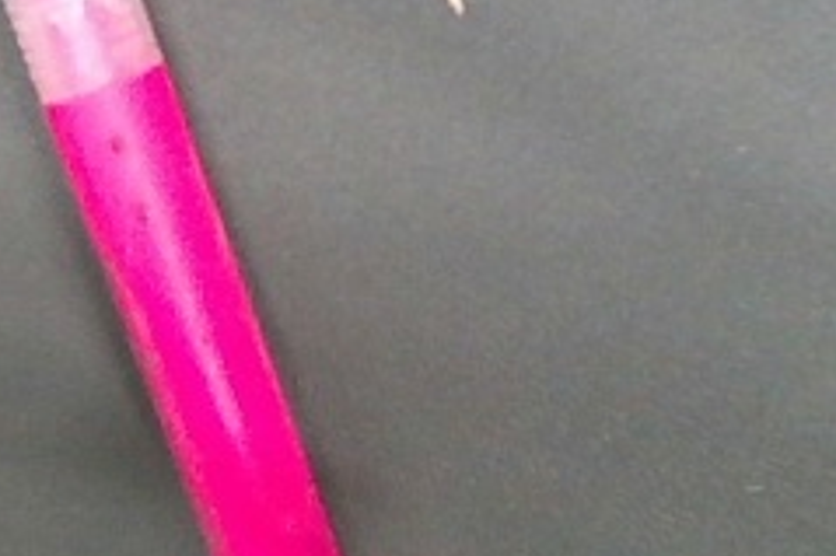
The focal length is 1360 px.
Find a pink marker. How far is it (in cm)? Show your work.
Location: (173, 284)
Edges: (117, 305), (238, 261)
Size in pixels = √((238 - 117)² + (305 - 261)²) = 129 px
Physical size ≈ 1.5 cm
Distance from the camera = focal length · physical size / size in pixels = 1360 · 1.5 / 129 = 15.8 cm
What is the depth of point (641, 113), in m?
0.160
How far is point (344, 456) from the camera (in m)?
0.175
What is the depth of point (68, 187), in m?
0.167
